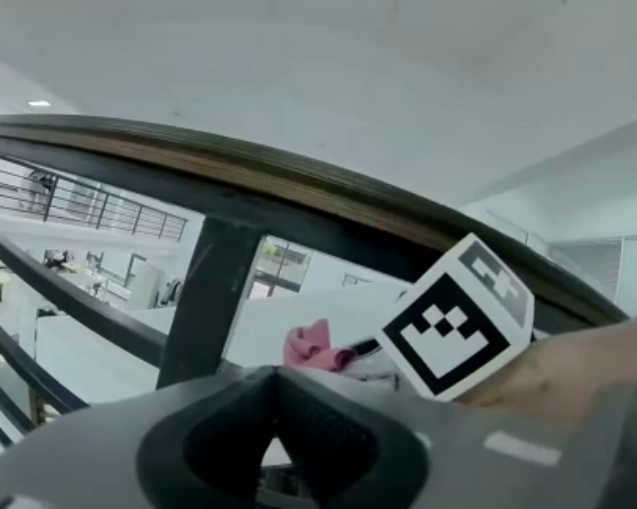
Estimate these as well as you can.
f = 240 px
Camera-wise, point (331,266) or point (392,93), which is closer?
The nearer to the camera, of point (331,266) and point (392,93), is point (392,93).
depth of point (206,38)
The picture puts point (206,38) at a depth of 2.31 m.
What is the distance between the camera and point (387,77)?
Relative to the camera, point (387,77) sits at a depth of 2.65 m.
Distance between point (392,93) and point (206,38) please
From point (392,93) to point (206,38) it is 2.63 m.
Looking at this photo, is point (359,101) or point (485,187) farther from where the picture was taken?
Comparing point (485,187) and point (359,101), the more distant object is point (359,101).
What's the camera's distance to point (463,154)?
The z-distance from the camera to point (463,154) is 2.41 m.
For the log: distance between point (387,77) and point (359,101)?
As the crow flies, point (387,77) to point (359,101) is 0.61 m.
